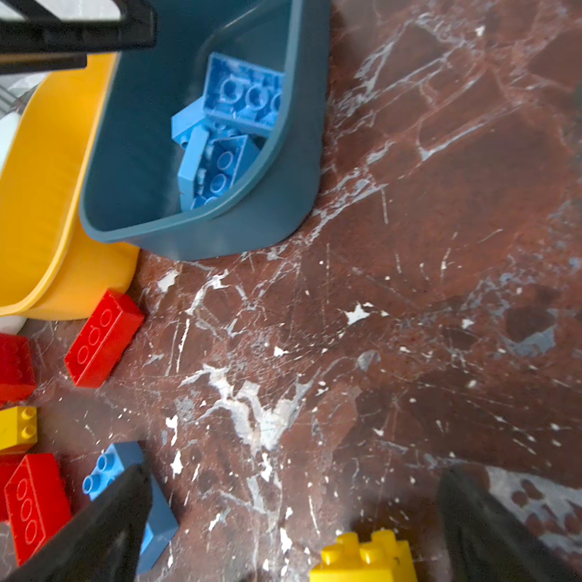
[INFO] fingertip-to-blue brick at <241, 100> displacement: 0.026 m left, 0.096 m up, 0.168 m forward
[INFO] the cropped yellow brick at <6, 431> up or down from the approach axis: down
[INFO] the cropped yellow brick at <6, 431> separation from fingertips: 0.303 m
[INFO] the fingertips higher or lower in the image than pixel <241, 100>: lower
